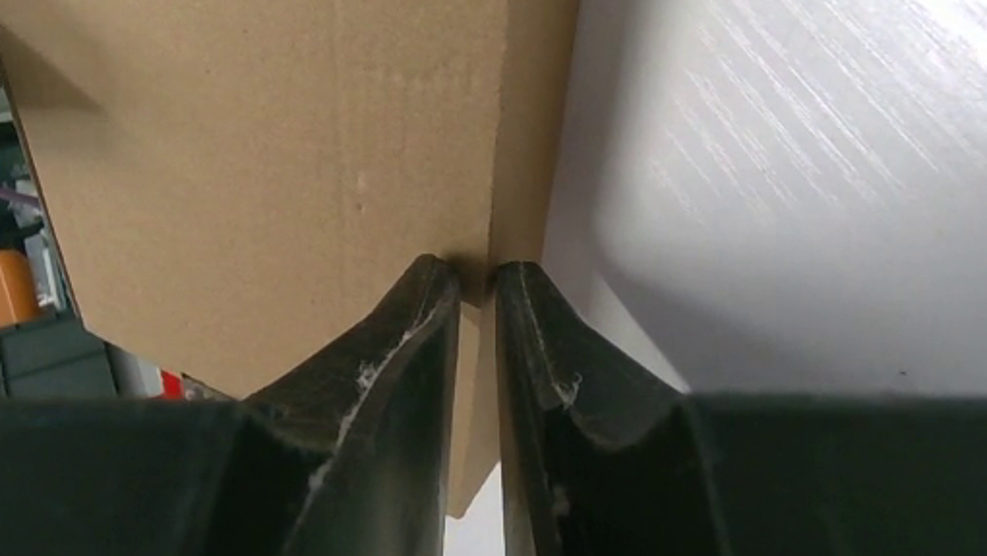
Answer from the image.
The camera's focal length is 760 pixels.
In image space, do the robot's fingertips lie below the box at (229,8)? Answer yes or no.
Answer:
yes
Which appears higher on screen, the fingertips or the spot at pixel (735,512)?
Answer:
the fingertips
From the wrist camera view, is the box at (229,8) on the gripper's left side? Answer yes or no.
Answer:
yes
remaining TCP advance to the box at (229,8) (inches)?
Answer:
1.5 in
